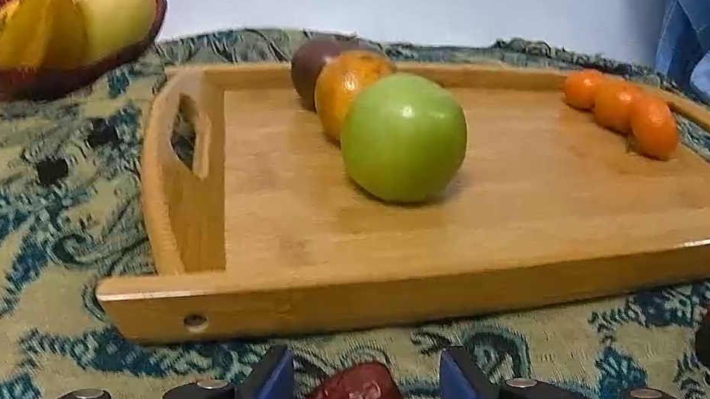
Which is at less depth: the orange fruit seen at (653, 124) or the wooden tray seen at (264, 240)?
The wooden tray is nearer the lens.
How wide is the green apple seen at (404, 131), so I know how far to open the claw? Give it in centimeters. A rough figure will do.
About 6 cm across.
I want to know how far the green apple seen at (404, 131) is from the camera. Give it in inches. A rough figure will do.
It's 10 in away.
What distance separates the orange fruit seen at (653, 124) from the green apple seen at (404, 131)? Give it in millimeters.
I'd say 196 mm.
